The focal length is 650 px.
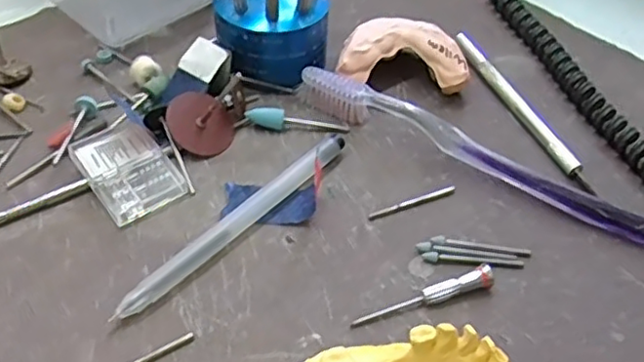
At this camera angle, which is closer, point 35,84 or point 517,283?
point 517,283

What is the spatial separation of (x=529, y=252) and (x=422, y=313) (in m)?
0.058

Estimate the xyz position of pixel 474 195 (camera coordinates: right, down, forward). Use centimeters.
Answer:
(7.0, 0.7, 29.5)

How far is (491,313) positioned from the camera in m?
0.250

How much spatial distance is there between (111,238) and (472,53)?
218 millimetres

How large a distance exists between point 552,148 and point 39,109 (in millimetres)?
250

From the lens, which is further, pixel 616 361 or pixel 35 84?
pixel 35 84

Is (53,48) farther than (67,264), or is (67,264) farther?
(53,48)

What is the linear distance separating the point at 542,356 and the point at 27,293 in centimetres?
19.4

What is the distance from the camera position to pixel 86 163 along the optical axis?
0.282 m

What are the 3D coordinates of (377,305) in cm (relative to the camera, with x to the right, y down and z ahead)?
(2.1, 4.8, 25.0)

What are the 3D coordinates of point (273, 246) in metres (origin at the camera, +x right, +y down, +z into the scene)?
(-0.020, 0.027, 0.268)

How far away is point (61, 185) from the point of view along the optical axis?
285 millimetres

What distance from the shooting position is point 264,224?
0.902ft

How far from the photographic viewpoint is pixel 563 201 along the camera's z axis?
0.286 m

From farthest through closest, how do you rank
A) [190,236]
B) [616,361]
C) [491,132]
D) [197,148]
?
1. [491,132]
2. [197,148]
3. [190,236]
4. [616,361]

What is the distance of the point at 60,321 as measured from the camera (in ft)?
0.785

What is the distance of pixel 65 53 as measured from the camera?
0.352m

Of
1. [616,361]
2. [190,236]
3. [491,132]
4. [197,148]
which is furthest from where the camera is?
[491,132]

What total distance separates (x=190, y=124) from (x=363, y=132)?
0.273 feet

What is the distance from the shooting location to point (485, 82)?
0.353m

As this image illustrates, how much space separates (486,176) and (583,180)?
45 mm

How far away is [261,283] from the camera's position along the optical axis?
0.834 ft
